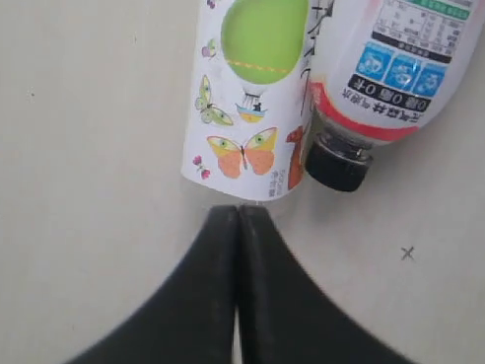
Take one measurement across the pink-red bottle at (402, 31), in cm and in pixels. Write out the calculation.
Actual size ≈ 6.1 cm
Opposite edges: (333, 4), (470, 58)
Size in the image = √((470 - 333)² + (58 - 4)²) = 147 px
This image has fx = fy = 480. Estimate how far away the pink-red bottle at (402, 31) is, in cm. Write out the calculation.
Depth = focal length · actual size / size in the image = 480 · 6.1 / 147 = 19.9 cm
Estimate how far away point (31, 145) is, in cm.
40.7
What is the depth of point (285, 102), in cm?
23.3
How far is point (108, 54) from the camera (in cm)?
35.1
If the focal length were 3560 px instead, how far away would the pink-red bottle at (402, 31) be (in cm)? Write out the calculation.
Depth = focal length · actual size / size in the image = 3560 · 6.1 / 147 = 147.7 cm
